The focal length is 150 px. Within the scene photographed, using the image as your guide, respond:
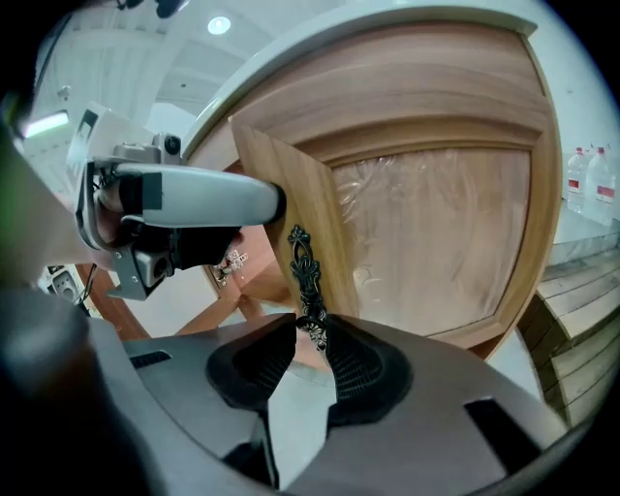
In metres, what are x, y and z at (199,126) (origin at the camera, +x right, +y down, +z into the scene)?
(-0.168, -0.173, 0.153)

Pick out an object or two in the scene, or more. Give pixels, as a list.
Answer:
- ornate handle (305, 266)

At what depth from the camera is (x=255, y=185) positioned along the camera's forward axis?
0.07 metres

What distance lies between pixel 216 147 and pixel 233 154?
0.146 ft

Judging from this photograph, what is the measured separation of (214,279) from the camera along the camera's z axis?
0.30 metres

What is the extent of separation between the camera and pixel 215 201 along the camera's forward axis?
0.06 meters

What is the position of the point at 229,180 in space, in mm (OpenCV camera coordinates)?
(-40, -30, 63)

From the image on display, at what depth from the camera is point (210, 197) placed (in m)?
0.06

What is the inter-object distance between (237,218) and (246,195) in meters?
0.01

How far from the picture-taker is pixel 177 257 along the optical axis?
0.11m

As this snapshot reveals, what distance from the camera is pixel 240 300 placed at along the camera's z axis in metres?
0.35

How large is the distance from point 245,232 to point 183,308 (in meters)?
0.25

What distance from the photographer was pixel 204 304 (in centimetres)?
27.1

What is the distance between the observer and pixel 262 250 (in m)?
0.46

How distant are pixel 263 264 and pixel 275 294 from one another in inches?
6.25
